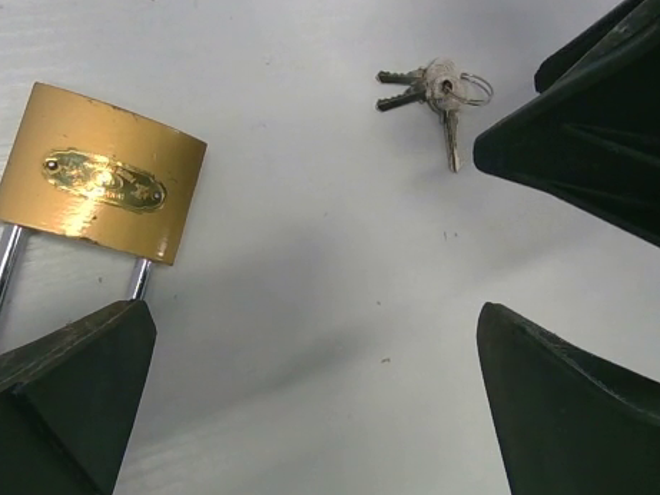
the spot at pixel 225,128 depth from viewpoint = 21.1 centimeters
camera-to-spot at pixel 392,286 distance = 24.1 centimeters
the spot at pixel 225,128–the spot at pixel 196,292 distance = 6.3 centimeters
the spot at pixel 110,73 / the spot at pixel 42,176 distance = 4.7 centimeters
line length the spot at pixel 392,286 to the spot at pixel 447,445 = 7.7 centimeters
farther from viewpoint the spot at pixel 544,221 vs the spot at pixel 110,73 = the spot at pixel 544,221
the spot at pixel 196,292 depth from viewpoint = 20.4 centimeters
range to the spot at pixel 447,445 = 25.0 centimeters
